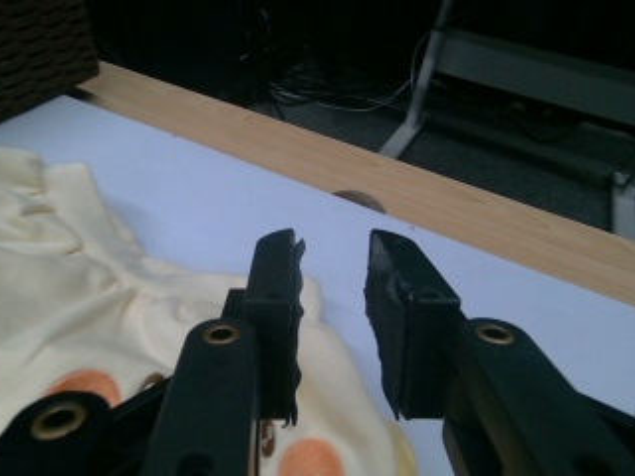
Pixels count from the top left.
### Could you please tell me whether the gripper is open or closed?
Open, with a gap between the jaws.

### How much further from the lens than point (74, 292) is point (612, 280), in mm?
108

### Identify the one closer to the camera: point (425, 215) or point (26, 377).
point (26, 377)

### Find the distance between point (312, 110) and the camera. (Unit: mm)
1697

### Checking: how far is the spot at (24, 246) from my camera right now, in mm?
219

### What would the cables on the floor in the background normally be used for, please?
Carrying power or data.

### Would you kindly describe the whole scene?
A black two-jaw gripper reaches over a table with a white surface and a light wooden edge. Cream fabric with orange-pink round patches lies on the left and below the gripper, and part of a dark brown woven-looking object is in the top left corner. Beyond the table are a dark floor with cables and a grey metal frame.

